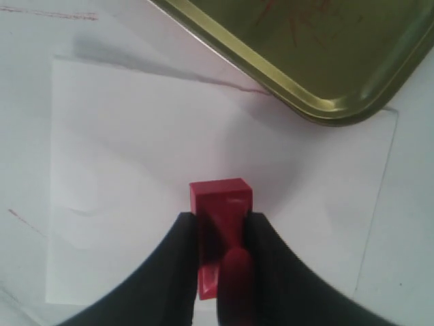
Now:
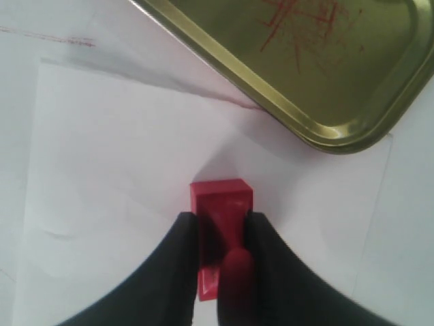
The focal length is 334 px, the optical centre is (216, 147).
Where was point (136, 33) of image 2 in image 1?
[137, 23]
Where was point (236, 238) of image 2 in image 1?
on the gripper
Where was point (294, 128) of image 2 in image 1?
[289, 102]
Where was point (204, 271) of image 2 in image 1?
on the gripper
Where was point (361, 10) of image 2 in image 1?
out of view
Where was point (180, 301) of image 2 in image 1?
on the gripper
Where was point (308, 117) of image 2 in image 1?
[302, 91]
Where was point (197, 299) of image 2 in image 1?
on the gripper
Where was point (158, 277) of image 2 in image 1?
on the gripper
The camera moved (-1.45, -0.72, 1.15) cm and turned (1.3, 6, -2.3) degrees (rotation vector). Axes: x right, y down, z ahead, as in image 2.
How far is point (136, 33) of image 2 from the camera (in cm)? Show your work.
In image 1: (137, 23)
Lens distortion: small
With the camera's turn undone = (137, 23) rotated by (-1.3, -6, 2.3) degrees = (105, 24)
Parallax in x = 105 − 136 = -31 px
Pixels from centre = 105 − 216 = -111 px
Depth = (focal length × move right − pixels from centre × move ahead) / parallax = (334 × (-1.45) − (-111) × 1.15) / (-31) = (-484.3 − (-127.65)) / (-31) = -356.65 / (-31) = 11.5 cm
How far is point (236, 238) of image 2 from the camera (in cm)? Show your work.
In image 1: it moves with the camera, so can't triangulate
Depth ≈ 9.9 cm
